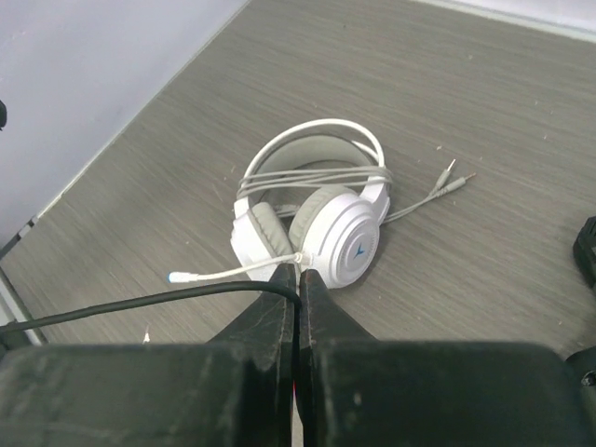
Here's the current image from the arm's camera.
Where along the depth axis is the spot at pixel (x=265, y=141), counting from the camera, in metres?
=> 0.568
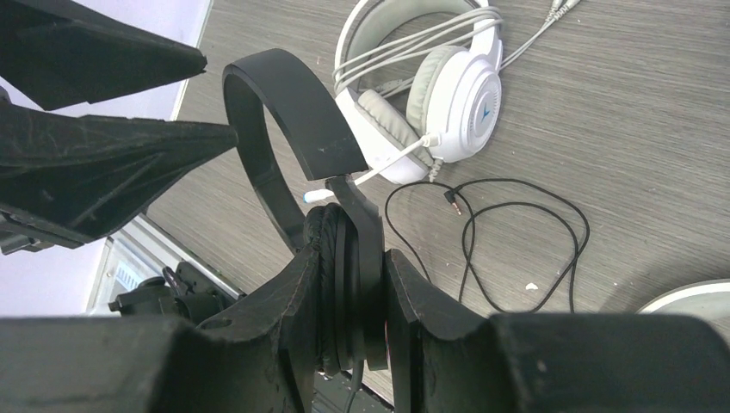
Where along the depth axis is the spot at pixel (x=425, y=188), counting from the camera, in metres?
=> 0.410
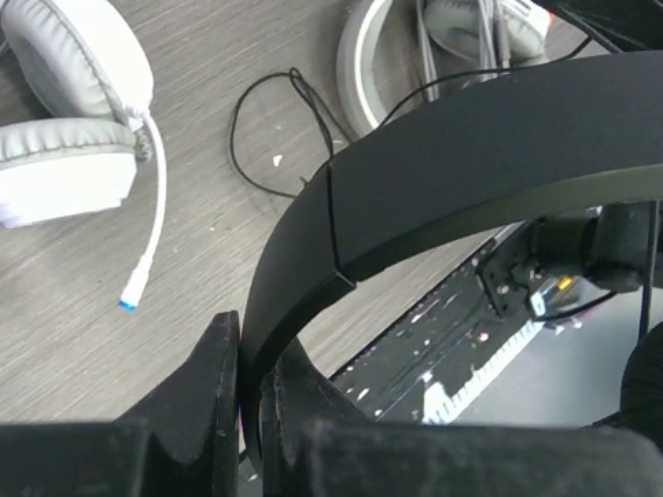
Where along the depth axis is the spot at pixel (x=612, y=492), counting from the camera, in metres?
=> 0.033
